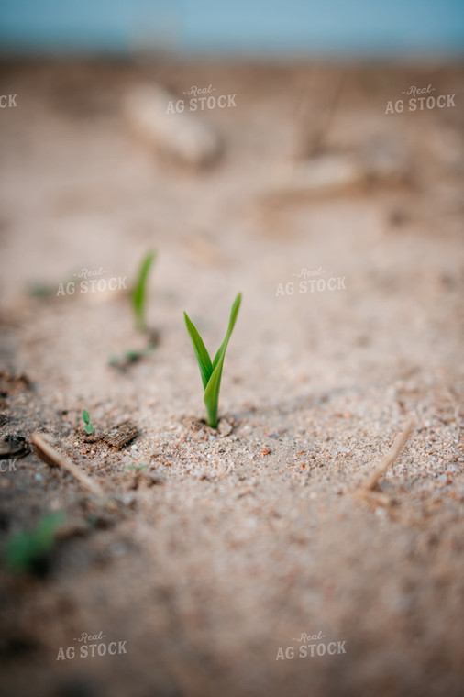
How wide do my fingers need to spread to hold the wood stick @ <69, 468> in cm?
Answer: 0.4 cm
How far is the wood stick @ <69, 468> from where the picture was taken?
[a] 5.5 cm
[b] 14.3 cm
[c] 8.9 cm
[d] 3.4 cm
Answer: [b]
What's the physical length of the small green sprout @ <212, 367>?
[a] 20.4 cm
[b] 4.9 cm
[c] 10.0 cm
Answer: [b]
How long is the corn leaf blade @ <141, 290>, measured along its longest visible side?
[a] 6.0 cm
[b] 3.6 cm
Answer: [b]
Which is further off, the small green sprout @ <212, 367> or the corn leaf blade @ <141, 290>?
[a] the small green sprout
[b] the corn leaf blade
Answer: [b]
